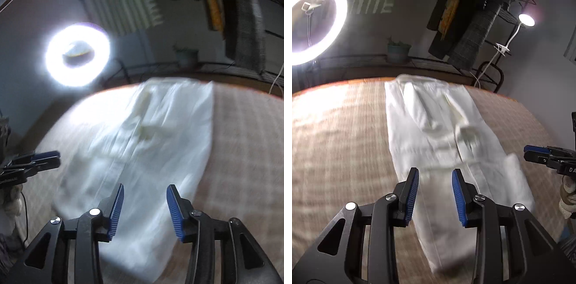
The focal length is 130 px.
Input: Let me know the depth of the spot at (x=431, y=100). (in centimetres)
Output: about 32.0 cm
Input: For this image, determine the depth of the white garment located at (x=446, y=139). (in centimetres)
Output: about 25.8 cm
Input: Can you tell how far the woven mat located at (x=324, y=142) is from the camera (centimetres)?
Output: about 18.9 cm
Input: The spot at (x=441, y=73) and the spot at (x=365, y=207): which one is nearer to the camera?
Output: the spot at (x=365, y=207)
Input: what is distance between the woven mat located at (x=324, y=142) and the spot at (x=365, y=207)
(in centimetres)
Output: about 20.1 cm
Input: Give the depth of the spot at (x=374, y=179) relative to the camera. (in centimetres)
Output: about 18.5 cm
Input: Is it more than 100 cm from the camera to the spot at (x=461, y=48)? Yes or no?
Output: no
